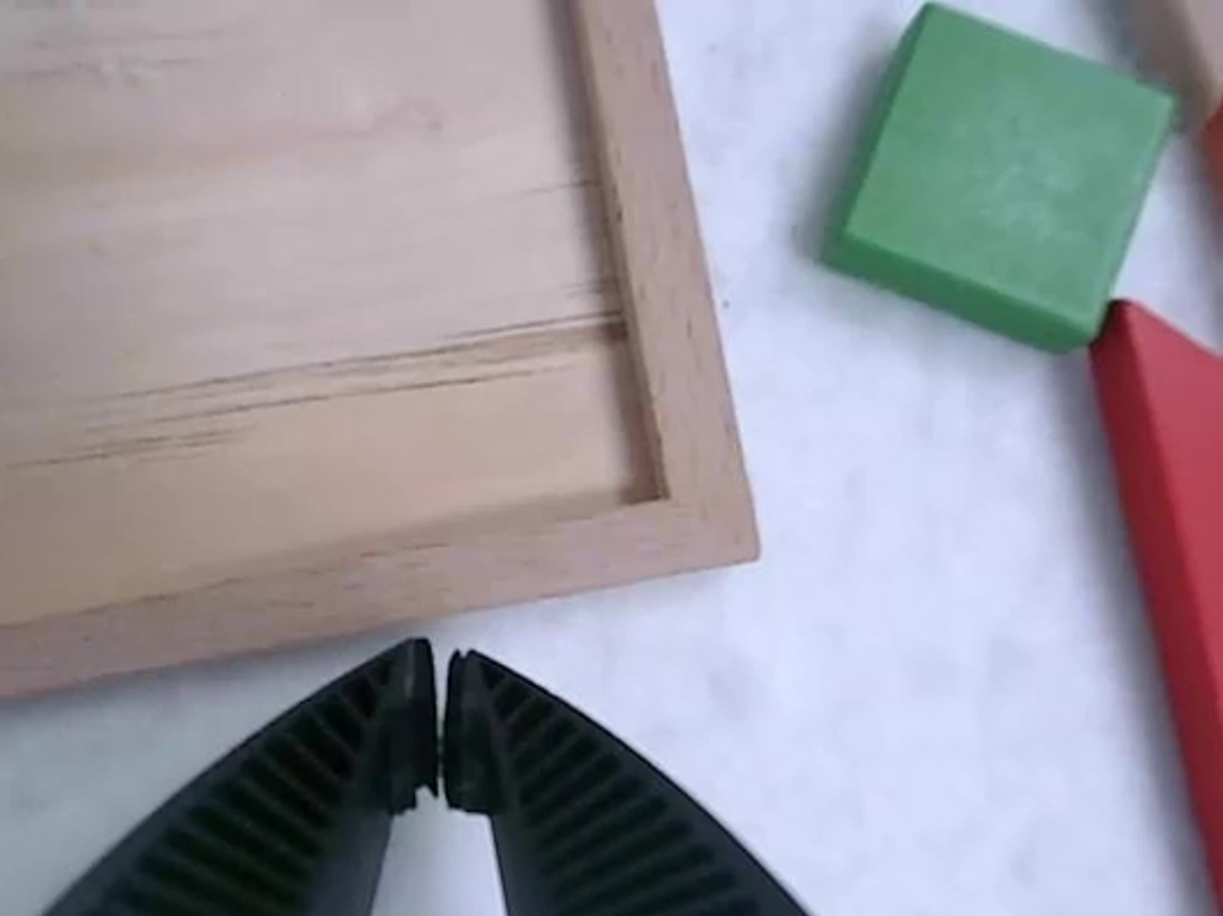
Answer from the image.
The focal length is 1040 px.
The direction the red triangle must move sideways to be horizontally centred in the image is left.
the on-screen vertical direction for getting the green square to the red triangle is down
